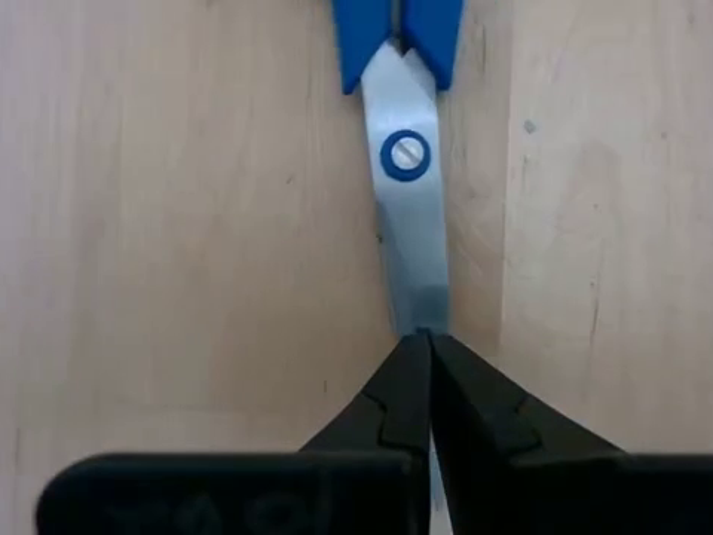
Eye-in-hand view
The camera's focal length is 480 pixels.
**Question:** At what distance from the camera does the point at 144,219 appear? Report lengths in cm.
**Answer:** approx. 9.9 centimeters

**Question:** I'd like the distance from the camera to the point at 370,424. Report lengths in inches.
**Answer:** approx. 2.5 inches

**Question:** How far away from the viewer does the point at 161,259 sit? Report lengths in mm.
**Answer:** approx. 99 millimeters

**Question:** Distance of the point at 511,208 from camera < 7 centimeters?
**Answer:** no

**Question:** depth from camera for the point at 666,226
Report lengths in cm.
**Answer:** approx. 8.9 centimeters

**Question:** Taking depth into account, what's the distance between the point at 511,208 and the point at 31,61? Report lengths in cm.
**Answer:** approx. 10.0 centimeters

